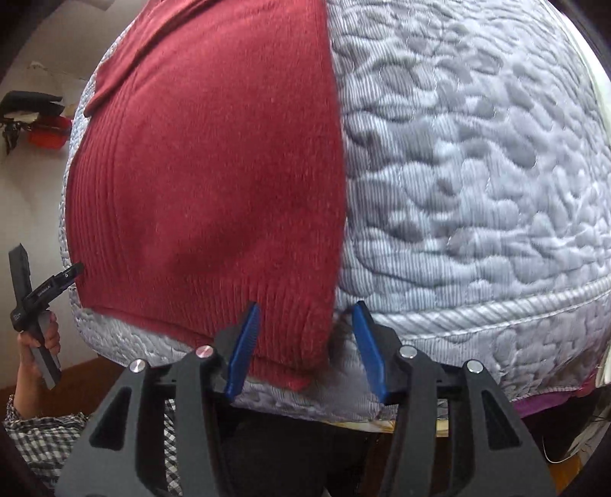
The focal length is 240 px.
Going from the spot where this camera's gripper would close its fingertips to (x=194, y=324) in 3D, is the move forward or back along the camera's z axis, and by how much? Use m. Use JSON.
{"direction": "forward", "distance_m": 0.041}

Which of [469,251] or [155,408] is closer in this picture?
[155,408]

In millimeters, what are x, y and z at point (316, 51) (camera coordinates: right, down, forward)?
(6, -131, 112)

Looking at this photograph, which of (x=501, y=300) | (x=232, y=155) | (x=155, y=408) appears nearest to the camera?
(x=155, y=408)

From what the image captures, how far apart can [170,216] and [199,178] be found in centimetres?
4.1

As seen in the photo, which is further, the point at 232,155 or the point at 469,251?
the point at 232,155

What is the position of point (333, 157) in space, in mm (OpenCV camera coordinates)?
(15, -52, 123)

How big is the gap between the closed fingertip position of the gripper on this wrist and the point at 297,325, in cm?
1.2

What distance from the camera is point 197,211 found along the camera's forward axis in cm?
15.1

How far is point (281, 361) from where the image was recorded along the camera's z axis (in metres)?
0.146

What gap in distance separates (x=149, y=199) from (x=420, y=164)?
209 mm

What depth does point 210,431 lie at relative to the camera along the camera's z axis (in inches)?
1.76

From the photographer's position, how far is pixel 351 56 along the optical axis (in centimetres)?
11.2

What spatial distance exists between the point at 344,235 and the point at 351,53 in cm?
12.2

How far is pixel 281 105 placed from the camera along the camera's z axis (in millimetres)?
123

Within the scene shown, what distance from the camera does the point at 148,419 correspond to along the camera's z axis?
0.047 metres

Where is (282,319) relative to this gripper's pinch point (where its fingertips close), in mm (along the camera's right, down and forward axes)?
(-16, 4, 10)

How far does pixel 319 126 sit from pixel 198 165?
0.091 metres

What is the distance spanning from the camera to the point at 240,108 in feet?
0.431

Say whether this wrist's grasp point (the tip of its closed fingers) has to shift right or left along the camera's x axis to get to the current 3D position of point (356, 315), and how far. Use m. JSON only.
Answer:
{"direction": "right", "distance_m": 0.025}

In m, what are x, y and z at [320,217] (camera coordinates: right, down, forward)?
(0.008, -0.019, 0.129)

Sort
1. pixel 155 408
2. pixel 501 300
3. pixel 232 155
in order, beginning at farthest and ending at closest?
pixel 232 155
pixel 501 300
pixel 155 408

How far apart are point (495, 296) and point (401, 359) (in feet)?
0.269

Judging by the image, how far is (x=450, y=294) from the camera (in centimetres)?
11.2

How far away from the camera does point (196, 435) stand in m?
0.041

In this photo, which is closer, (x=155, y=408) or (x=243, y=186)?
(x=155, y=408)

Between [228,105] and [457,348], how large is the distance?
216mm
